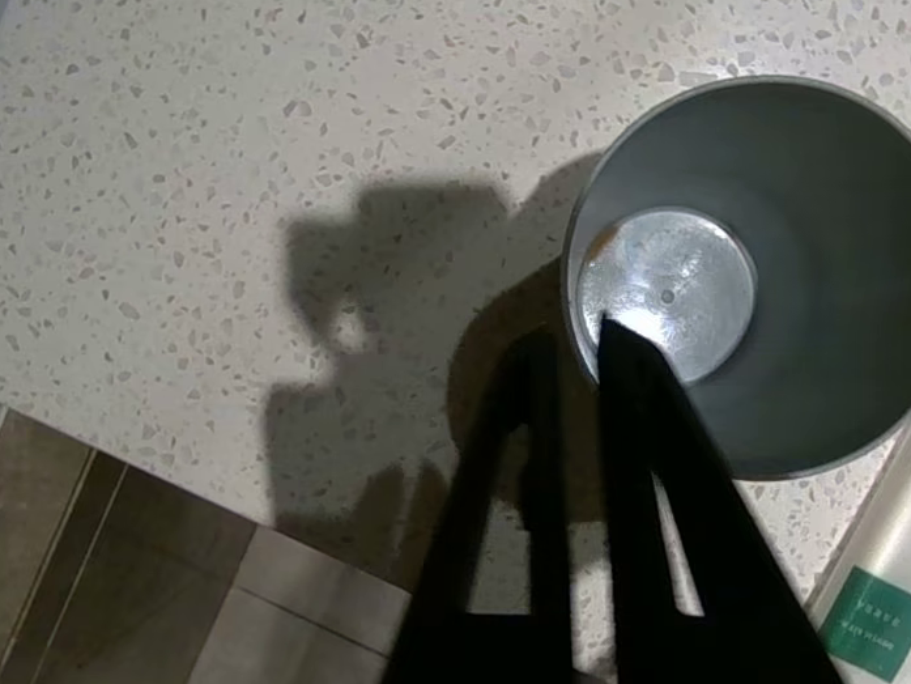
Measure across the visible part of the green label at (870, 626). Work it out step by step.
Actual size ≈ 2.7 cm
Edge pixels: (853, 663), (892, 584)
Size in pixels = √((892 − 853)² + (663 − 584)²) = 88 px
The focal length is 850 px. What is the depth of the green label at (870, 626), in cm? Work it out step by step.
Depth = focal length × actual size ÷ size in pixels = 850 × 2.7 ÷ 88 = 26.1 cm
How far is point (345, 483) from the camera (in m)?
0.276
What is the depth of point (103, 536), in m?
0.623
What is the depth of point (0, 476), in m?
0.538
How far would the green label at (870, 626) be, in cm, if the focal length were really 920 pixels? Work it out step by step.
Depth = focal length × actual size ÷ size in pixels = 920 × 2.7 ÷ 88 = 28.2 cm
